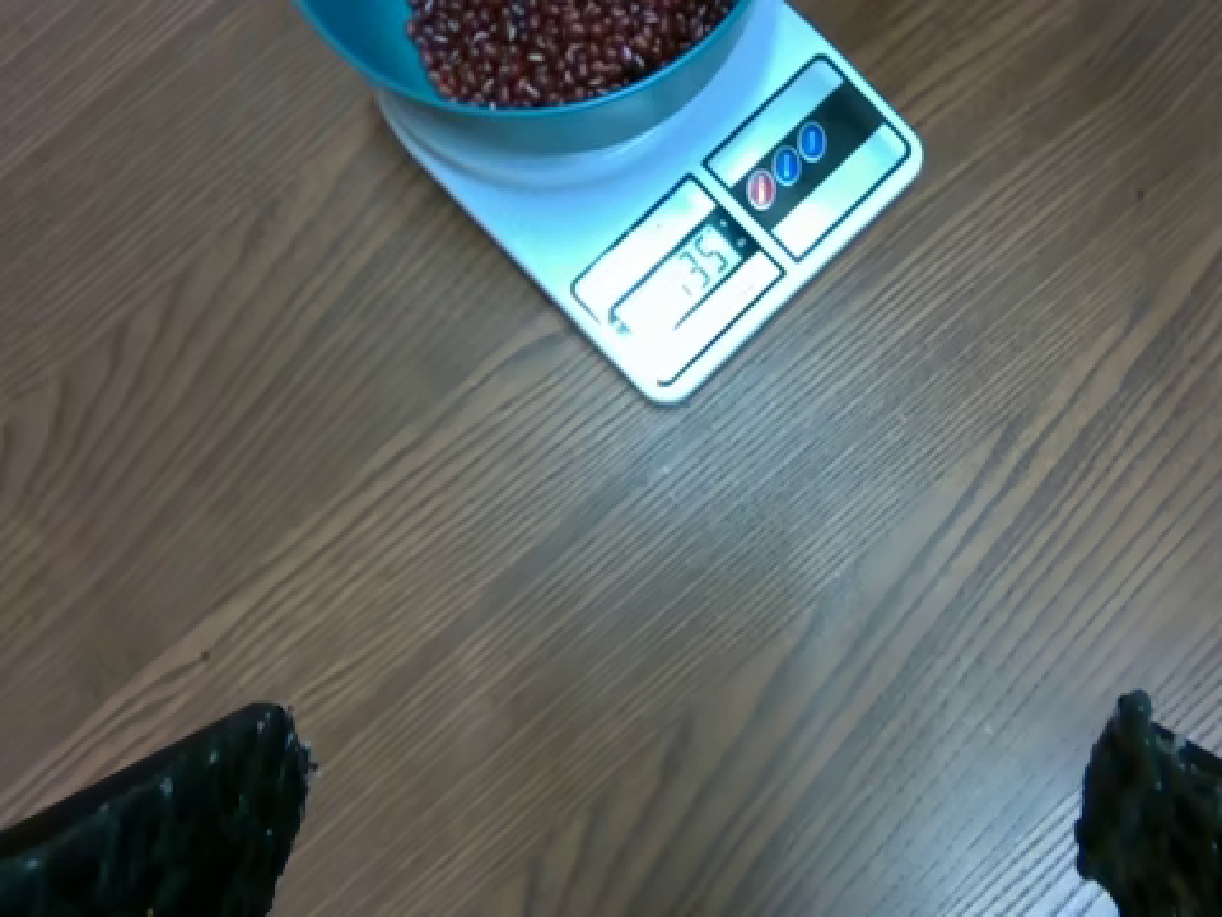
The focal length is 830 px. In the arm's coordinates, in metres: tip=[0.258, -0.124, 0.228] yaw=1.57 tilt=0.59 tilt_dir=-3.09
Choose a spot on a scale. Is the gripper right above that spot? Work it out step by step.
Scale: at (670, 230)
Where the gripper would land: (721, 627)
Gap right in the picture ≈ -0.020 m
Gap up in the picture ≈ 0.156 m
Picture right, in the arm's axes = (cos(yaw), sin(yaw)) = (cos(1.57), sin(1.57)) = (0.001, 1.000)
Picture up, in the arm's axes = (-sin(yaw), cos(yaw)) = (-1.000, 0.001)
Move = gap right · picture right + gap up · picture up = -0.020 · (0.001, 1.000) + 0.156 · (-1.000, 0.001) = (-0.156, -0.020) m
Target = tip + move = (0.258, -0.124) + (-0.156, -0.020) = (0.102, -0.144) m
Length of the move = √((-0.156)² + (-0.020)²) = 0.157 m
Lined up (within 0.02 m)? 0.157 ≥ 0.02, so no
